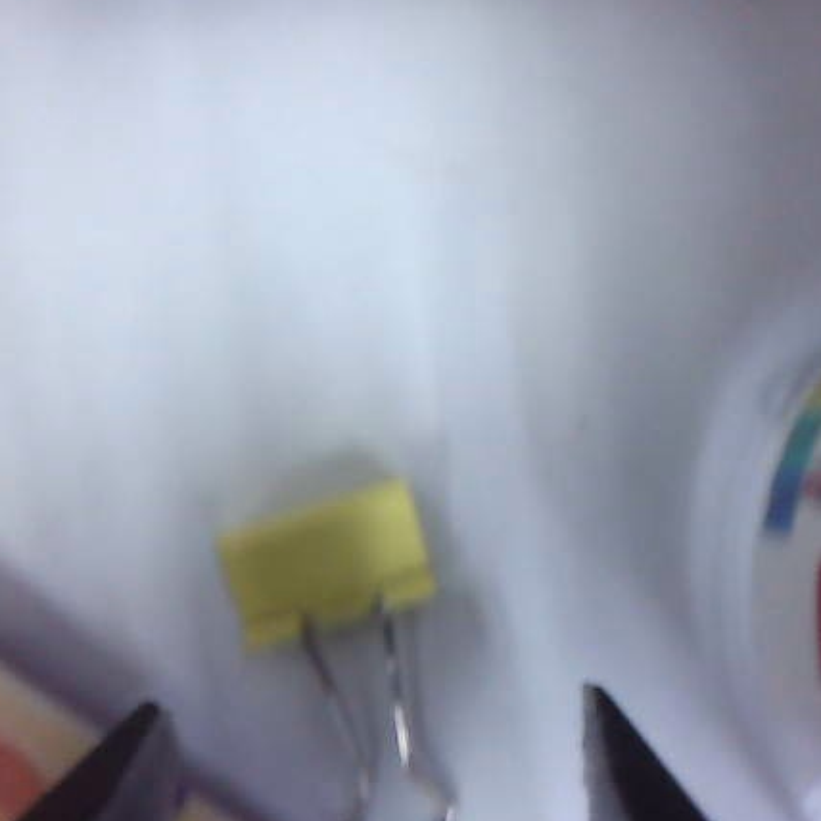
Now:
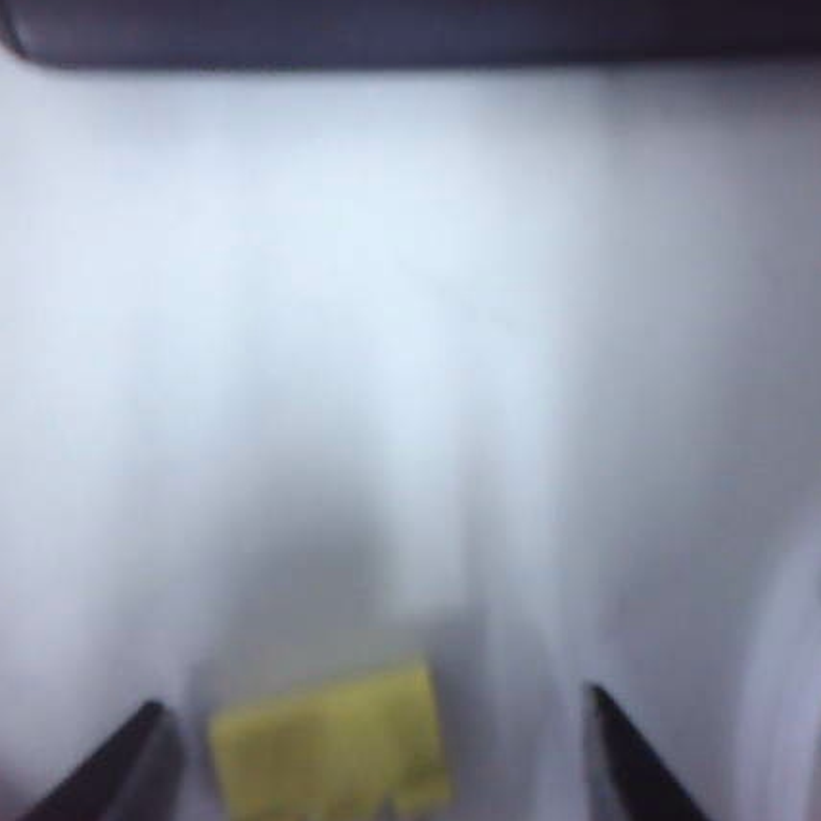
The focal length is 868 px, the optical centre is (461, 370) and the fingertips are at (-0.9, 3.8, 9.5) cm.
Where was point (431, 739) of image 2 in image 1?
[414, 540]
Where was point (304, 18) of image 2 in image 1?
out of view
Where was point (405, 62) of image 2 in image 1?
out of view
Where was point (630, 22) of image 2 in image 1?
out of view
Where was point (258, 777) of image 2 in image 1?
[262, 584]
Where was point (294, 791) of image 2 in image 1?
[294, 593]
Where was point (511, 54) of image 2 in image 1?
out of view
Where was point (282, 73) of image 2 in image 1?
out of view
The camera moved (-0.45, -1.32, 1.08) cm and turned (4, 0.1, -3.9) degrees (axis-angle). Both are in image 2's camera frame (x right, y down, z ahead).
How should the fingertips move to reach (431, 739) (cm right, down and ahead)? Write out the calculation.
Match in image 1: (414, 540)
Lens distortion: small
Corrected for the turn = (414, 540) rotated by (-4, -0.1, 3.9) degrees = (398, 600)
Shift in y = 600 − 739 = -139 px
Pixels from centre = 600 − 370 = 230 px
Depth = (focal length × move down − pixels from centre × move ahead) ÷ shift = (868 × (-1.32) − 230 × 1.08) ÷ (-139) = (-1145.76 − 248.4) ÷ (-139) = -1394.16 ÷ (-139) = 10.0 cm
Right of the camera = (x − centre x) × depth ÷ focal length = (431 − 461) × 10.0 ÷ 868 = -0.3 cm
Down from the camera = (y − centre y) × depth ÷ focal length = (739 − 370) × 10.0 ÷ 868 = 4.3 cm
From the fingertips = (right, down, depth) − fingertips = (-0.3, 4.3, 10.0) − (-0.9, 3.8, 9.5) = (0.6, 0.5, 0.5) cm
Between the fingers? yes
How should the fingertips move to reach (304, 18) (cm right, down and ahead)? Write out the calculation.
Match in image 1: out of view, so can't triangulate
Depth by eye ≈ 11.2 cm
Right of the camera = (x − centre x) × depth ÷ focal length = (304 − 461) × 11.2 ÷ 868 = -2.0 cm
Down from the camera = (y − centre y) × depth ÷ focal length = (18 − 370) × 11.2 ÷ 868 = -4.5 cm
From the fingertips = (right, down, depth) − fingertips = (-2.0, -4.5, 11.2) − (-0.9, 3.8, 9.5) = (-1.1, -8.3, 1.7) cm
Between the fingers? no
